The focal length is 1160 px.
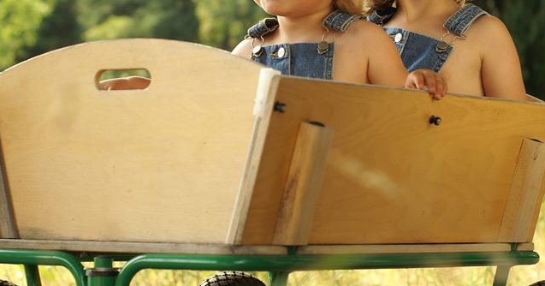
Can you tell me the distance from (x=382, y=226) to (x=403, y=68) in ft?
1.77

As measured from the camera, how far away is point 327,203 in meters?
2.51

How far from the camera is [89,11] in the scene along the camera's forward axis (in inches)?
1205

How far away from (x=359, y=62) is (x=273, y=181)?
728mm

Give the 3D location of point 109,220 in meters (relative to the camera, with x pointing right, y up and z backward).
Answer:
(-0.36, -0.17, -2.56)

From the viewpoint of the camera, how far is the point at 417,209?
2784 millimetres

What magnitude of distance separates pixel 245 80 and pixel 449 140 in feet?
2.24

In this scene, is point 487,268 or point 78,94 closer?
point 78,94

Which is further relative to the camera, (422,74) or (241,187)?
(422,74)

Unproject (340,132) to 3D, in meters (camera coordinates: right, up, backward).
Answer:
(0.14, 0.02, -2.46)

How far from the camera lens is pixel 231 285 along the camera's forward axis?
3.53m

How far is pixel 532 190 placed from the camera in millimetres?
3107

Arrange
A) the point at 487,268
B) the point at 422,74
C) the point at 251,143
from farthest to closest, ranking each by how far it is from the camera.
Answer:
the point at 487,268 → the point at 422,74 → the point at 251,143

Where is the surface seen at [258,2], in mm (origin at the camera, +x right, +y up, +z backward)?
(-37, 381, -3135)

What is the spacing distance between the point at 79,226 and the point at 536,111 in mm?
1242

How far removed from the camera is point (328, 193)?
8.22 feet

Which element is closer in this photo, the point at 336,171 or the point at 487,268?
the point at 336,171

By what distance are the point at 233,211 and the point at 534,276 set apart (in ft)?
11.7

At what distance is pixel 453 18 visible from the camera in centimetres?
353

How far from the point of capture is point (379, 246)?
2.70m

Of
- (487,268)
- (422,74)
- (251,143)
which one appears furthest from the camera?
(487,268)

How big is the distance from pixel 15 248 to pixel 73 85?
16.8 inches

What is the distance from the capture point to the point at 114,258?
272 centimetres
